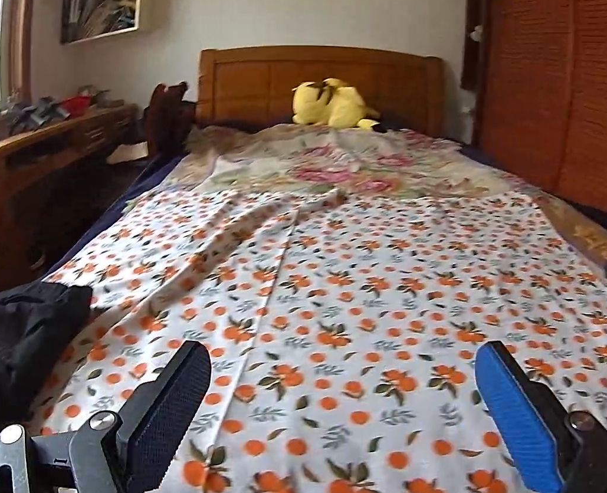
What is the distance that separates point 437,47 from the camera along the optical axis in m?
1.816

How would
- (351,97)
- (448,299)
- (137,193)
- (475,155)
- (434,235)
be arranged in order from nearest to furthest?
1. (448,299)
2. (434,235)
3. (137,193)
4. (475,155)
5. (351,97)

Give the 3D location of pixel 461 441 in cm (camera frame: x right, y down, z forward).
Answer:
(14.6, 18.8, 28.6)

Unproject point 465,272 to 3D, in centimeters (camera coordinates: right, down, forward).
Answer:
(27.9, 4.4, 58.4)

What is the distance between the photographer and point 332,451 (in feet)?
0.964

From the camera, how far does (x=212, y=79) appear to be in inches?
70.59

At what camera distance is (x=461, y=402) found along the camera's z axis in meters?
0.335

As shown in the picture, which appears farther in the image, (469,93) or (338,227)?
(469,93)

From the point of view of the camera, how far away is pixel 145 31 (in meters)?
1.708

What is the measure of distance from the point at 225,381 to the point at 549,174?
51.90 inches

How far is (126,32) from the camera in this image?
1657 millimetres

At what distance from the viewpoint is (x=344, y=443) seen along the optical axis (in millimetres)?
302

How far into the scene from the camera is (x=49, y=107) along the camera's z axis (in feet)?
4.227

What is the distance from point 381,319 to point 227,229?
0.378 m

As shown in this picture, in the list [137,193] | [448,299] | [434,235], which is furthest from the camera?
[137,193]

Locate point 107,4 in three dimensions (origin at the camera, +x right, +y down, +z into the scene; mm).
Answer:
(-1186, -1389, 1531)

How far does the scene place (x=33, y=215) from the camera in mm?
1151

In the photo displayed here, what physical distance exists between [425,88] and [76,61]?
2146mm

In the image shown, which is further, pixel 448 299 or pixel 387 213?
pixel 387 213

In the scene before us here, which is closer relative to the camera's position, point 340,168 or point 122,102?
point 340,168

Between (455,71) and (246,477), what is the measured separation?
2.258m

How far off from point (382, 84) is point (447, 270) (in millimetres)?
1579

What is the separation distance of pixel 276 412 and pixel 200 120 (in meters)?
1.819
